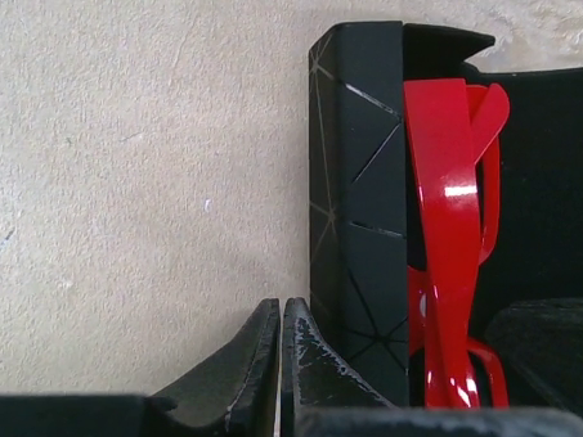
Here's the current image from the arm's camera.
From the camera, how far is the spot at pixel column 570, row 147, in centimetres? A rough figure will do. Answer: Approximately 17 cm.
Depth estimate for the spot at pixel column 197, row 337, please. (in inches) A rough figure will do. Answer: Its depth is about 6 in.
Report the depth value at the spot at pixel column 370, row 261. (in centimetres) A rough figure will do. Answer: The spot at pixel column 370, row 261 sits about 14 cm away.
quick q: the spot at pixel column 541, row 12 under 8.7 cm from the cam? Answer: No.
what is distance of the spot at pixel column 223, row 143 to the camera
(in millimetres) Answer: Roughly 155 mm.
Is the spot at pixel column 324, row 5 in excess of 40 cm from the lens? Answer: No.
